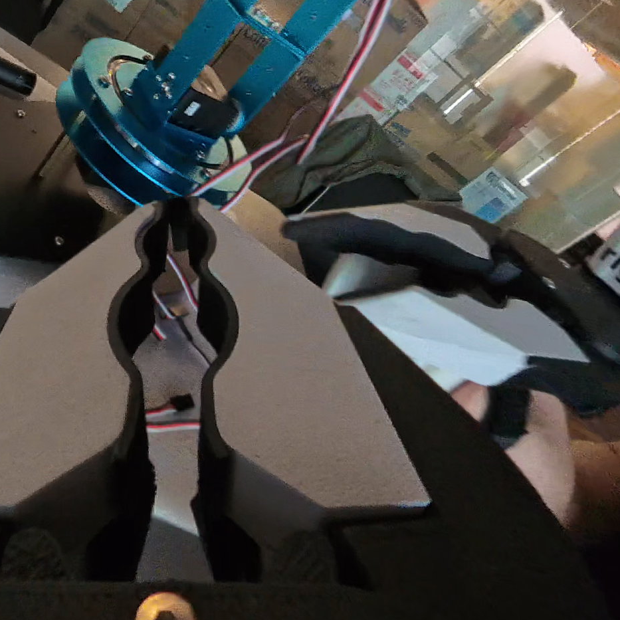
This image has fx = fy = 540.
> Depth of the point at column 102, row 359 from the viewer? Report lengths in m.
about 0.080 meters
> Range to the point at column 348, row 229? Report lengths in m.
about 0.191 meters
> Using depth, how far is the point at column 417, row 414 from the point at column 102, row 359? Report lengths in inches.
about 1.9 inches
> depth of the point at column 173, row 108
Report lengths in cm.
about 25.9 centimeters
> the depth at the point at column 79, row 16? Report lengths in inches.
about 83.2 inches
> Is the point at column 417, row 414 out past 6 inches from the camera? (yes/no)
no
